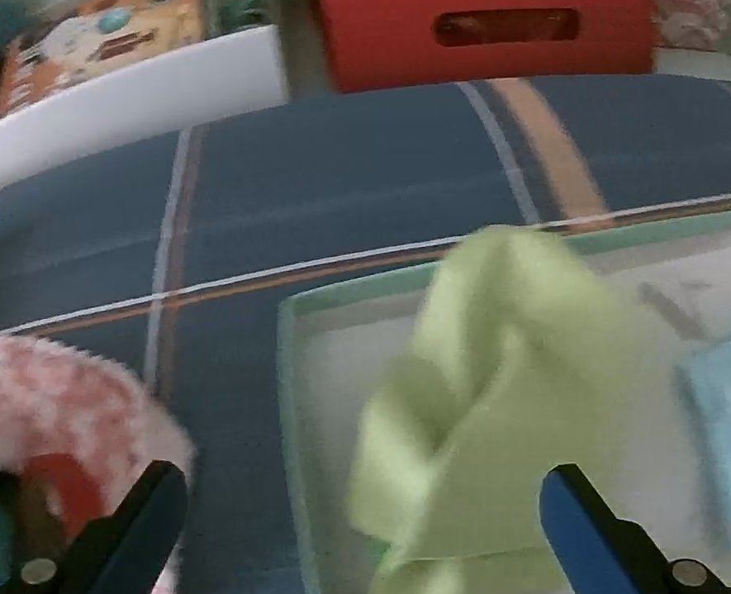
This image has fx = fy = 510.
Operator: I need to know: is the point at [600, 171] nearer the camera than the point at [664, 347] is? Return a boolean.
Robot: False
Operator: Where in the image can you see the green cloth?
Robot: [483, 397]
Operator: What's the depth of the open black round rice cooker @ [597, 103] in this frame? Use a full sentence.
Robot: I can't spot any open black round rice cooker.
